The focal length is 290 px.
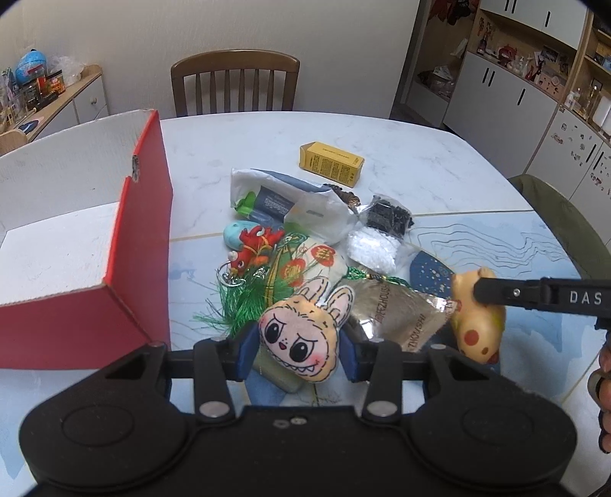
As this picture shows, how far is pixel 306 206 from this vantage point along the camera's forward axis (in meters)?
0.23

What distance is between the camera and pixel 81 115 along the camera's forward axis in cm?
59.8

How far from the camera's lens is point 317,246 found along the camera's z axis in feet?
0.69

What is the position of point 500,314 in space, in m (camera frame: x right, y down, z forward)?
(0.145, 0.039, 0.167)

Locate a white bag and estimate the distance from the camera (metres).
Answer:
(290, 202), 0.247 metres

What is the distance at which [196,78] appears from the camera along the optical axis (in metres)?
0.80

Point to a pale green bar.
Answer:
[276,373]

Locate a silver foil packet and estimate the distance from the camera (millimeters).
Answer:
[397,317], 170 millimeters

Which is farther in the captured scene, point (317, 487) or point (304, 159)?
point (304, 159)

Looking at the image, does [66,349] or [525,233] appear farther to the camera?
[525,233]

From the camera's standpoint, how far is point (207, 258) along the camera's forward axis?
25.4cm

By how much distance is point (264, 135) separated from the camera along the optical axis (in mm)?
411

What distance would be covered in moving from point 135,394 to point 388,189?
362mm

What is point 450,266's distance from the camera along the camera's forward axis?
0.28m

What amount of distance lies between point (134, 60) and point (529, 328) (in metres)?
1.29

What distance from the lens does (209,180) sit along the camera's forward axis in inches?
12.85

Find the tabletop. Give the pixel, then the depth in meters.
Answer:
[438,161], 0.441 meters

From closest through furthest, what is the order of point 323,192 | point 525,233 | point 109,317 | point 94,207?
point 109,317 → point 323,192 → point 94,207 → point 525,233

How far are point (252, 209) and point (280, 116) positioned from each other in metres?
0.28

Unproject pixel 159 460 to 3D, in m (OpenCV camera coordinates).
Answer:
(-0.027, 0.038, 0.039)

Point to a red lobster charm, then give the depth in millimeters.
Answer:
(253, 249), 236 millimeters

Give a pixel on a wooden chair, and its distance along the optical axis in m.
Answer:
(235, 60), 0.783 m

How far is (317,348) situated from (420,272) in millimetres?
179
